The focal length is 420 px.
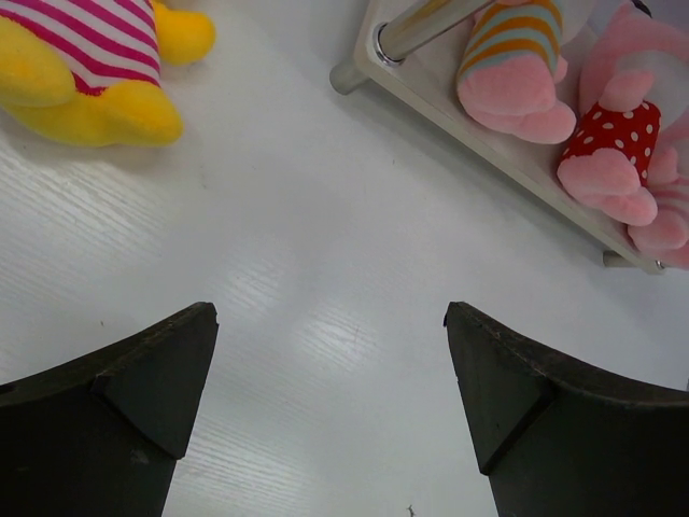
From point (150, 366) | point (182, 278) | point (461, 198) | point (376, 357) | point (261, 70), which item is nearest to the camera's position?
point (150, 366)

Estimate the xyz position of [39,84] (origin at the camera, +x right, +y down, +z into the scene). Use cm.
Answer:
(-13.2, -7.7, 17.8)

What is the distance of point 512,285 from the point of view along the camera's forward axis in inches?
18.43

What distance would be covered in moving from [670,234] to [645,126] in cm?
13.1

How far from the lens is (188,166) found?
0.28 m

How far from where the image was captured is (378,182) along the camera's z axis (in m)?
0.37

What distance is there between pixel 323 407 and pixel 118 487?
0.26m

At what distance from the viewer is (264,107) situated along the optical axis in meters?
0.31

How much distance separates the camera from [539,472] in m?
0.08

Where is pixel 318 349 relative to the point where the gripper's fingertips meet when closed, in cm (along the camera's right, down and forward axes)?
(-1.8, 5.1, 18.7)

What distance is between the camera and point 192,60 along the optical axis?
0.842 ft

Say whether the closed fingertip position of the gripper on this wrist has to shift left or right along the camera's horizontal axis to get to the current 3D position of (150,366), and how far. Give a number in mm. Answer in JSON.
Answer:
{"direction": "left", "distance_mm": 41}

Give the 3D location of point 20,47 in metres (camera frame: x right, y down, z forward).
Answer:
(-0.135, -0.089, 0.173)

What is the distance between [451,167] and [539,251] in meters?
0.17

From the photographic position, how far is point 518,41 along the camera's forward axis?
27.2 centimetres

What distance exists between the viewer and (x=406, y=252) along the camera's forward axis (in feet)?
1.26

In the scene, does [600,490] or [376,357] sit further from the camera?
[376,357]

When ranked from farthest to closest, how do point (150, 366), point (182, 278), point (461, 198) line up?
point (461, 198) > point (182, 278) > point (150, 366)

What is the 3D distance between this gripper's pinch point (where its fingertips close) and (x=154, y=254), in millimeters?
173

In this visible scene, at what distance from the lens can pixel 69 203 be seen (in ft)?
0.81

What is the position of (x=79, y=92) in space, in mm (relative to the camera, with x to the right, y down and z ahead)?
(-131, -84, 203)

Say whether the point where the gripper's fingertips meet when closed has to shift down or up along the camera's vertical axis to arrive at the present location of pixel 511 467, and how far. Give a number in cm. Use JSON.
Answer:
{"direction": "down", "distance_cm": 3.0}

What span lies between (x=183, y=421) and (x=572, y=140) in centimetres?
39.9

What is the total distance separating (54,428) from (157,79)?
0.725ft

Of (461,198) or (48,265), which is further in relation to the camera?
(461,198)

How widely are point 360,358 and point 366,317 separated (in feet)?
0.12

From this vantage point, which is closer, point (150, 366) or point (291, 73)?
point (150, 366)
